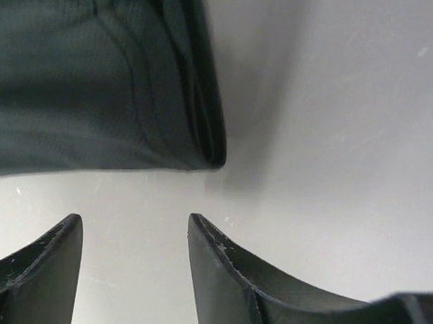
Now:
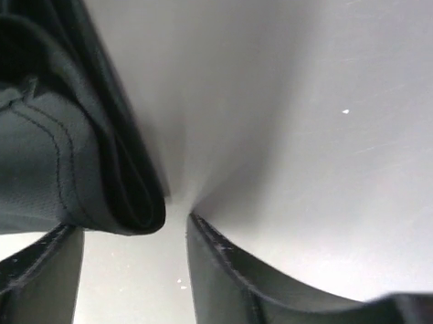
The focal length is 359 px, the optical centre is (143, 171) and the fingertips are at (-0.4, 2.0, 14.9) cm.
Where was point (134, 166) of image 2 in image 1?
[200, 101]
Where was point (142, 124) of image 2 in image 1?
[218, 51]
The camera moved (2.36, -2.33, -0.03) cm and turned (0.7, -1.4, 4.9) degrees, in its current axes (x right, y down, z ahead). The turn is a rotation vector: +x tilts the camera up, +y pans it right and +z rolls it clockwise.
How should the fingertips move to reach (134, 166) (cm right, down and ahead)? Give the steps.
Match in image 1: (200, 101)
Lens distortion: small
With the camera's turn undone = (200, 101) rotated by (-0.7, 1.4, -4.9) degrees = (203, 100)
Disparity in x = 203 - 134 = 69 px
Pixels from centre = 203 - 143 = 60 px
Depth = (focal length * move right - pixels from centre * move ahead) / disparity = (359 * 2.36 - 60 * (-0.03)) / 69 = (847.24 - (-1.8)) / 69 = 849.04 / 69 = 12.3 cm
Right of the camera = (x - centre x) * depth / focal length = (134 - 143) * 12.3 / 359 = -0.3 cm
Down from the camera = (y - centre y) * depth / focal length = (166 - 171) * 12.3 / 359 = -0.2 cm
From the fingertips = (right, down, depth) - fingertips = (-0.3, -0.2, 12.3) - (-0.4, 2.0, 14.9) = (0.1, -2.2, -2.6) cm
If I closed now, would that point be between the fingertips? no
